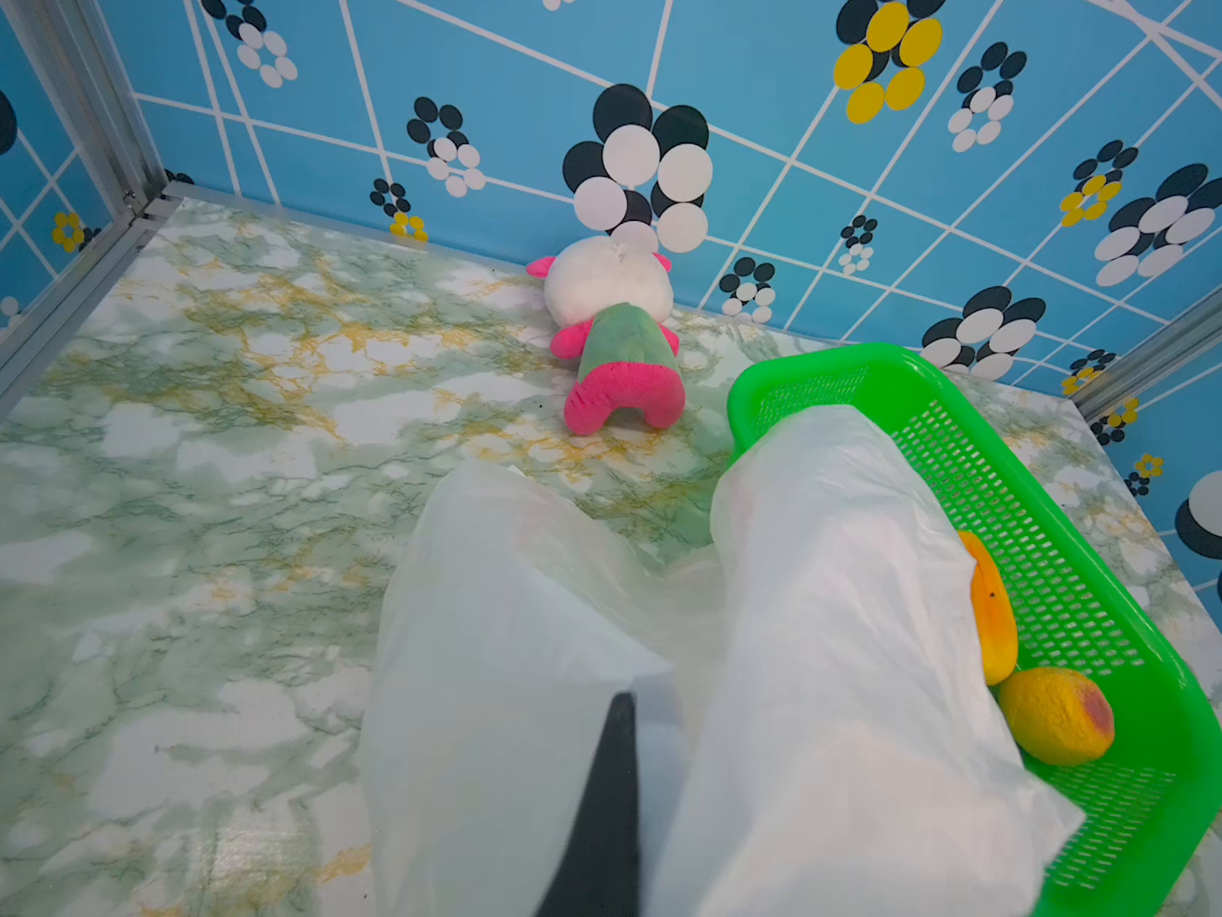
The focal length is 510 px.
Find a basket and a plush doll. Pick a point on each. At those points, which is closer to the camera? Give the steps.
Basket: at (1150, 794), depth ≈ 33.1 cm
Plush doll: at (606, 284), depth ≈ 45.7 cm
Comparison: 33.1 < 45.7
Answer: basket
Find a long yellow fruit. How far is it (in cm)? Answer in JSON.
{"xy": [987, 590], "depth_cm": 42.5}
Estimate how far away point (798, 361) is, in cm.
44.4
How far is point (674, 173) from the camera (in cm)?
51.3
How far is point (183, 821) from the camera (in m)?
0.255
